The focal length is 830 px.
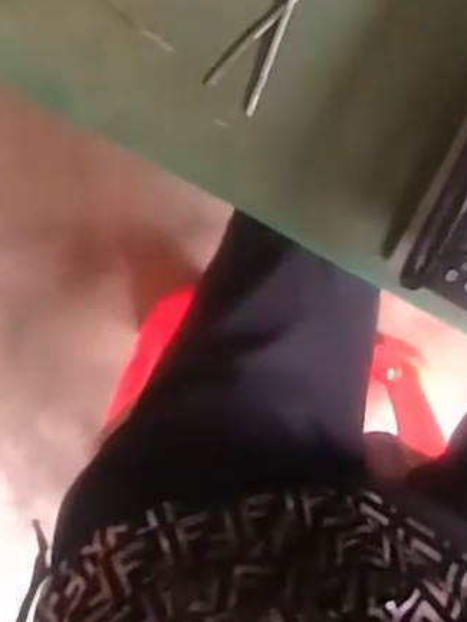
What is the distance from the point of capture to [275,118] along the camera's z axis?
0.49 metres

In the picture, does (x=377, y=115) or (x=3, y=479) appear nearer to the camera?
(x=377, y=115)

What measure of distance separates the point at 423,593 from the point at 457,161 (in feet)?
0.80

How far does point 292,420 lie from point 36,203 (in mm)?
674

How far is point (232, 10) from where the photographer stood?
48.8 cm

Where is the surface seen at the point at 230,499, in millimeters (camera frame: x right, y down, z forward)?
(-1, 115, 534)

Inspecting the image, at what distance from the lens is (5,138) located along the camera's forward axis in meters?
1.11

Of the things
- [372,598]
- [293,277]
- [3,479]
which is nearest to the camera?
[372,598]

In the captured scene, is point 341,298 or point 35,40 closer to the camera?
point 35,40

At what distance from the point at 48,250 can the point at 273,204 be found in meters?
0.70

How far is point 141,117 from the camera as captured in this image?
502mm

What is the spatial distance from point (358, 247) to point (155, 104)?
0.499 feet

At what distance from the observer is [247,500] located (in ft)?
1.74

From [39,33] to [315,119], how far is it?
0.17m

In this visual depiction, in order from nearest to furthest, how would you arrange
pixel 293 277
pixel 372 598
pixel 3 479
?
pixel 372 598 → pixel 293 277 → pixel 3 479

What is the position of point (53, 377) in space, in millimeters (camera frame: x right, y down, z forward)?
(-241, 86, 1154)

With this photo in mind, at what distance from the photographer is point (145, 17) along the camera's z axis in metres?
0.49

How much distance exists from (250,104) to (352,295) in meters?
0.17

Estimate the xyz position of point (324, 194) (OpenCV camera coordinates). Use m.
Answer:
(0.055, -0.071, 0.499)

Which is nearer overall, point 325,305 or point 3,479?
point 325,305

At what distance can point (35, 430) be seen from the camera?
1156 millimetres

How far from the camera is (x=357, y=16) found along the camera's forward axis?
482 millimetres

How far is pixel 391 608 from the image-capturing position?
467 millimetres
